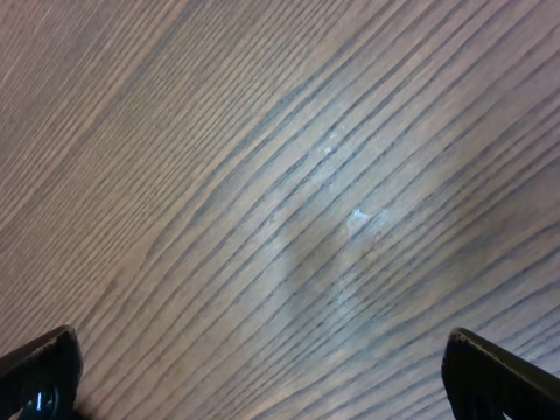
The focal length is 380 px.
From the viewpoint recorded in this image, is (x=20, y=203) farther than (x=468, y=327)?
Yes

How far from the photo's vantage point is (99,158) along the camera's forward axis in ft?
0.798

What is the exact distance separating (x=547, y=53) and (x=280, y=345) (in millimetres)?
191

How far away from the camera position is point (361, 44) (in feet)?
0.630

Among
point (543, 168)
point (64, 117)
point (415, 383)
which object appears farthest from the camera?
point (64, 117)

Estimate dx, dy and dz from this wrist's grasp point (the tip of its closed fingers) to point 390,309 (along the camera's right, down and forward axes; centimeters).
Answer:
(6.1, 1.6, 10.0)

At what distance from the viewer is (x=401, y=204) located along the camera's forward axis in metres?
0.191

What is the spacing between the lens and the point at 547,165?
172 mm

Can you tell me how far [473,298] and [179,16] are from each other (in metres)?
0.221

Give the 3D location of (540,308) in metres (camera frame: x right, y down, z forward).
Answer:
(0.117, 0.044, 0.176)

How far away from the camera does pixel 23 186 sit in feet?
0.870

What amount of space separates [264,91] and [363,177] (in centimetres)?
7.2

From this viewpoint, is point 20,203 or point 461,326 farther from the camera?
point 20,203

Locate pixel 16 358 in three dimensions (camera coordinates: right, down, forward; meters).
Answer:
(-0.051, 0.029, 0.071)

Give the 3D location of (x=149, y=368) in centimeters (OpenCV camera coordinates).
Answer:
(-8.4, 10.2, 24.0)

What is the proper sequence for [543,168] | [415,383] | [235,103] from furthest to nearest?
1. [235,103]
2. [415,383]
3. [543,168]

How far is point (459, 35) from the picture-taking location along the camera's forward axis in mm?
179

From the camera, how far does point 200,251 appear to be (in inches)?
8.86

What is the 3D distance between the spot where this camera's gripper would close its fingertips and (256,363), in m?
0.135

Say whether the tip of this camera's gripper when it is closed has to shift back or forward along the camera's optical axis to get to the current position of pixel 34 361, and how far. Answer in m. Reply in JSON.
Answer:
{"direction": "back", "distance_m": 0.021}

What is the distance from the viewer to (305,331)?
20.8cm

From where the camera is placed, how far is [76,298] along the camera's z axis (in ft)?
0.839

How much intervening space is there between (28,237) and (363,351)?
0.244 m

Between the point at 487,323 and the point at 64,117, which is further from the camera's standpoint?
the point at 64,117

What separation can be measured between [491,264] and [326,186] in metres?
0.086

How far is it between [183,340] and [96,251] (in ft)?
0.278

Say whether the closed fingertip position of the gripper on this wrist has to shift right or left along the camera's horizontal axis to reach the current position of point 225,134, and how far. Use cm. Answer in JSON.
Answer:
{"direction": "left", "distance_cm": 2.6}
